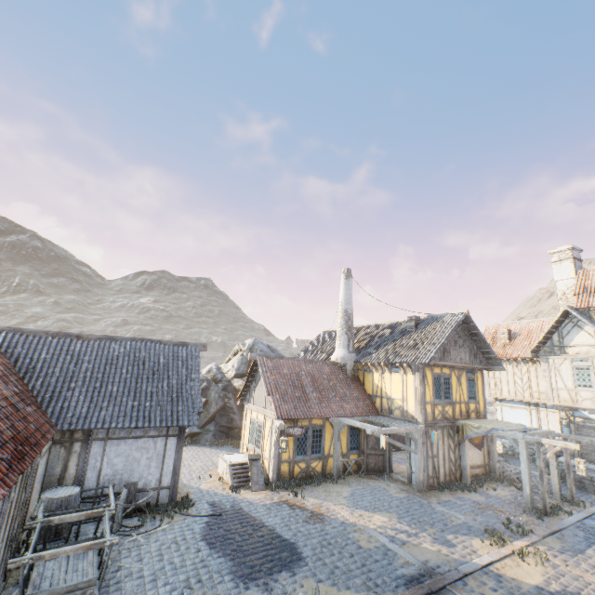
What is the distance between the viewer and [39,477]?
8.65m

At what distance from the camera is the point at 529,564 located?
880 centimetres

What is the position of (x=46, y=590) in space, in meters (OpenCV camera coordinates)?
(-5.28, 6.16, 6.25)

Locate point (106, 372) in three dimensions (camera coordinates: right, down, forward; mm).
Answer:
(-7174, 2810, 11172)

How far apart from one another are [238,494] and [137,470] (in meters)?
4.21

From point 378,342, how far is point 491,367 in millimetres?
6688

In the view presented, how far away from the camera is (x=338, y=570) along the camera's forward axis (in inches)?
318

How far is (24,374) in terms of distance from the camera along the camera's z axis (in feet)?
32.6

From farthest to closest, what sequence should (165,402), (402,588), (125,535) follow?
(165,402), (125,535), (402,588)

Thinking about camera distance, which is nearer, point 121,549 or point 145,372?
point 121,549

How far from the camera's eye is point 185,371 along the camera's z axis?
41.4ft

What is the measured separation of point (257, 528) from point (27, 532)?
6.56 m

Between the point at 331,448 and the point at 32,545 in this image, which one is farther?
the point at 331,448

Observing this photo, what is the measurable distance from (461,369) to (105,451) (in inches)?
683

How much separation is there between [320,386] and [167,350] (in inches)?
328

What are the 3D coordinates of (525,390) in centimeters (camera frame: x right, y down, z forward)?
(1624, 665, 2117)

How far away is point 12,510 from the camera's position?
20.7ft

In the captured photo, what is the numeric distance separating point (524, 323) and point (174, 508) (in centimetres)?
2650

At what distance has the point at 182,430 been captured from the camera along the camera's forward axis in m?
11.7

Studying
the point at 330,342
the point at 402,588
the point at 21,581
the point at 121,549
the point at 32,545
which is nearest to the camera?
the point at 21,581

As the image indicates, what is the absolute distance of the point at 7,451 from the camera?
582 cm

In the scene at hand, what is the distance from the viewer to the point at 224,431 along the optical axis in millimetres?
20766
